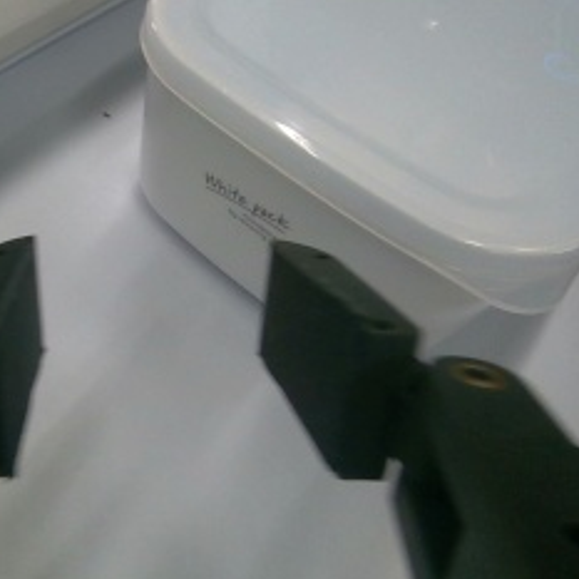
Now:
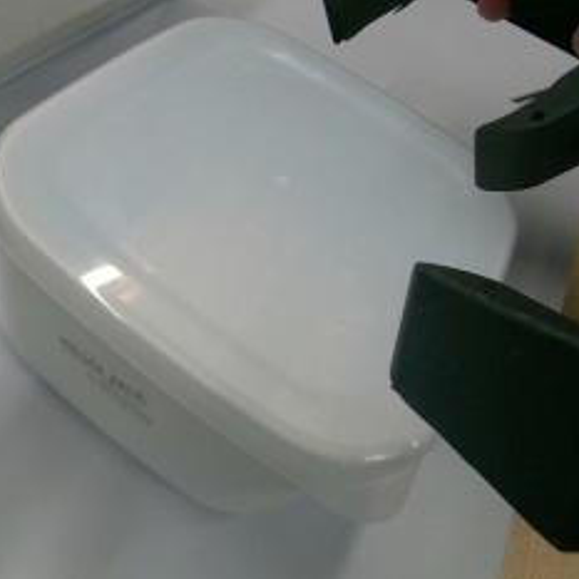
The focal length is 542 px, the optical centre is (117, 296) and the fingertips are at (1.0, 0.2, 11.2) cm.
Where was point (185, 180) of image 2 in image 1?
[334, 22]
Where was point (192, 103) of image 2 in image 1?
out of view
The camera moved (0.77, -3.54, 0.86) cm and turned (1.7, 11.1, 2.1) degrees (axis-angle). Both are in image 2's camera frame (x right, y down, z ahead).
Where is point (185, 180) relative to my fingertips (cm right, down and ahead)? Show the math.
In image 1: (334, 22)
Lens distortion: small
Corrected for the turn = (334, 22) rotated by (-1.7, -11.1, -2.1) degrees = (209, 50)
Parallax in y = 50 - 180 = -130 px
Pixels from centre = 50 - 296 = -246 px
Depth = (focal length * move down - pixels from centre * move ahead) / parallax = (542 * (-3.54) - (-246) * 0.86) / (-130) = (-1918.68 - (-211.56)) / (-130) = -1707.12 / (-130) = 13.1 cm
Right of the camera = (x - centre x) * depth / focal length = (185 - 117) * 13.1 / 542 = 1.6 cm
Down from the camera = (y - centre y) * depth / focal length = (180 - 296) * 13.1 / 542 = -2.8 cm
From the fingertips = (right, down, depth) - fingertips = (1.6, -2.8, 13.1) - (1.0, 0.2, 11.2) = (0.6, -3.0, 1.9) cm
Between the fingers? no
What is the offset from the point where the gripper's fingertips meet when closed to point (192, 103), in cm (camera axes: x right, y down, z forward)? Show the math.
In image 1: out of view, so can't triangulate
Depth: about 14.5 cm
Right of the camera = (x - centre x) * depth / focal length = (192 - 117) * 14.5 / 542 = 2.0 cm
Down from the camera = (y - centre y) * depth / focal length = (103 - 296) * 14.5 / 542 = -5.2 cm
From the fingertips = (right, down, depth) - fingertips = (2.0, -5.2, 14.5) - (1.0, 0.2, 11.2) = (1.0, -5.4, 3.3) cm
Between the fingers? no
